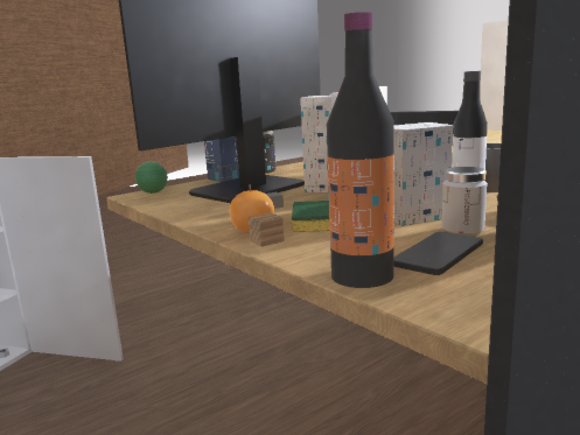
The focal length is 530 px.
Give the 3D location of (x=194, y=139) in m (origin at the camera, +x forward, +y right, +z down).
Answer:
(1.043, -0.189, -0.154)

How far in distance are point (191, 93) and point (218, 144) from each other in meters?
0.233

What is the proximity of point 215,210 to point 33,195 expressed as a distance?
123.8 cm

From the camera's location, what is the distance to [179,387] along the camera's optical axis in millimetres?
1851

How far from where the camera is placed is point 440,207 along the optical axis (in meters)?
0.854

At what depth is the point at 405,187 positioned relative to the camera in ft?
2.696

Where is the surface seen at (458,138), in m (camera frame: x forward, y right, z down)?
(0.966, 0.309, -0.146)

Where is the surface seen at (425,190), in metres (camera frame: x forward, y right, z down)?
(0.836, 0.216, -0.043)

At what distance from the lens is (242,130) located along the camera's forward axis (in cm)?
109.9

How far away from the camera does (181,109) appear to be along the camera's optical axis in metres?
1.011

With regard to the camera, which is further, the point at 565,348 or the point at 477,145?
the point at 477,145

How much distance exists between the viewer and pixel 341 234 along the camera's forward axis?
602 millimetres

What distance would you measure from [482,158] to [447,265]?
397mm

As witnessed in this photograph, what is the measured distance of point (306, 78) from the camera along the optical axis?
4.100 feet

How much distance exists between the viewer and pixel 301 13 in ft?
3.961

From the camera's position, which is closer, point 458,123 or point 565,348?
point 565,348

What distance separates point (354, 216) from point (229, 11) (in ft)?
2.153

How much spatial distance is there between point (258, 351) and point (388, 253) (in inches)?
61.16

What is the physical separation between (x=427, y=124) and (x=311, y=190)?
32.5 centimetres

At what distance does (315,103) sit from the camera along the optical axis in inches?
41.53
